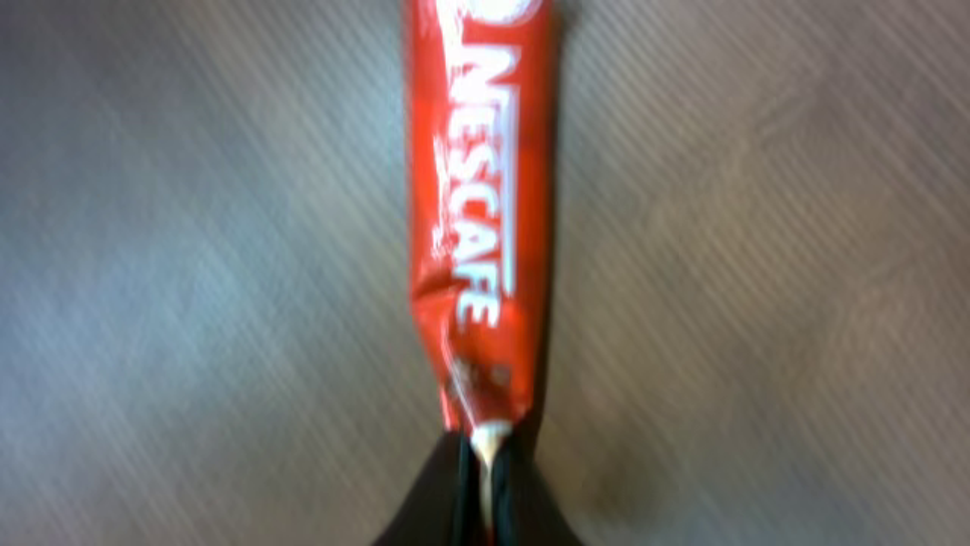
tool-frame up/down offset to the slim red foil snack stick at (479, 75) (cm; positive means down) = -6.7
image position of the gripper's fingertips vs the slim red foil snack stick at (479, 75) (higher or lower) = lower
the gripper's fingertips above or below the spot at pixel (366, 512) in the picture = above
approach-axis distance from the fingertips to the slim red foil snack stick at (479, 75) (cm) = 2.2
